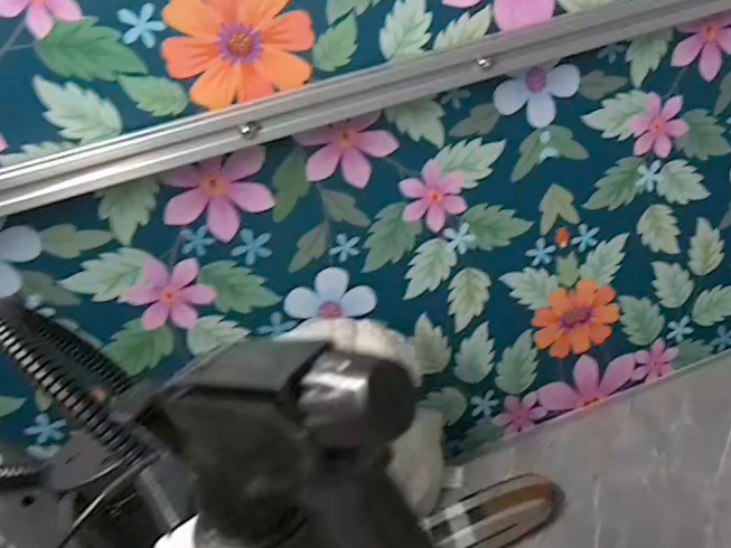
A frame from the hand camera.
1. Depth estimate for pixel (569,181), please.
74.8 cm
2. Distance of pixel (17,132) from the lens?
66.7 cm
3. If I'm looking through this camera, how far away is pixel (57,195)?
66.7 cm
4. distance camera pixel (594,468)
74.9 cm
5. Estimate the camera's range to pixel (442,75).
66.4 cm
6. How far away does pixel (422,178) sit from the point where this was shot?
72.6 cm
